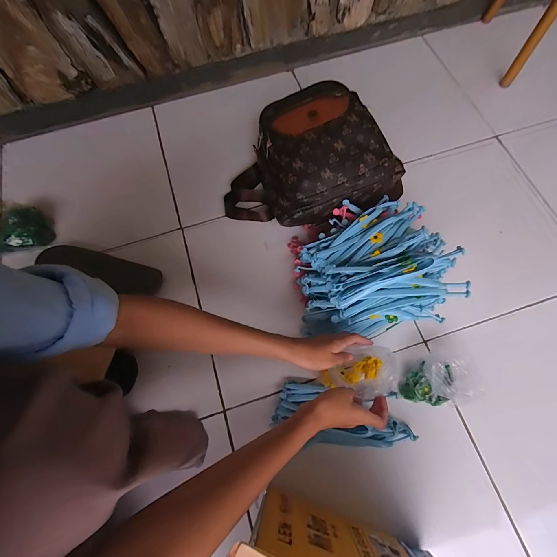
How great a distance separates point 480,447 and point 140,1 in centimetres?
122.5

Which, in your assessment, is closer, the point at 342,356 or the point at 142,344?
the point at 142,344

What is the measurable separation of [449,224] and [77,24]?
2.931ft

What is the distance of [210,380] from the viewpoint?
0.56m

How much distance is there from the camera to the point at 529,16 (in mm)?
798

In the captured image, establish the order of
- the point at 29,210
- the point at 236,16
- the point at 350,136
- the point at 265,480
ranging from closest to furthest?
the point at 265,480 < the point at 350,136 < the point at 29,210 < the point at 236,16

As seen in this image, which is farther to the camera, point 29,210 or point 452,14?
point 452,14

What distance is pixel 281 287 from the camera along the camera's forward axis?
64.6 cm

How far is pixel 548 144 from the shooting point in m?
0.71

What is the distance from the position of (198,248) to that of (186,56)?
48.4 cm

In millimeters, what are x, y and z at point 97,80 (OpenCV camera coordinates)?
(-427, -469, 704)

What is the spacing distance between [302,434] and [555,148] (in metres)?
0.87

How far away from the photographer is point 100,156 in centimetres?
84.4

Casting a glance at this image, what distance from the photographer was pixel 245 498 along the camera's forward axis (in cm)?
29.9

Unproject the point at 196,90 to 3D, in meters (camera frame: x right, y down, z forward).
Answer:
(-0.216, -0.496, 0.786)

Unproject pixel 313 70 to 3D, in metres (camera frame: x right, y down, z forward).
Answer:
(0.096, -0.576, 0.825)

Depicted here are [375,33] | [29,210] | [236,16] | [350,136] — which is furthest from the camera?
[375,33]

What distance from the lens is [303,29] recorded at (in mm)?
759

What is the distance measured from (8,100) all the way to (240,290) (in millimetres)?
689

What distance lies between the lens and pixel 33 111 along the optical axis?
0.72 meters

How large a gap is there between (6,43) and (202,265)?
58.8 cm

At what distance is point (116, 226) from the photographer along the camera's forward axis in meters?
0.77

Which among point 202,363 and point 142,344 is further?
point 202,363
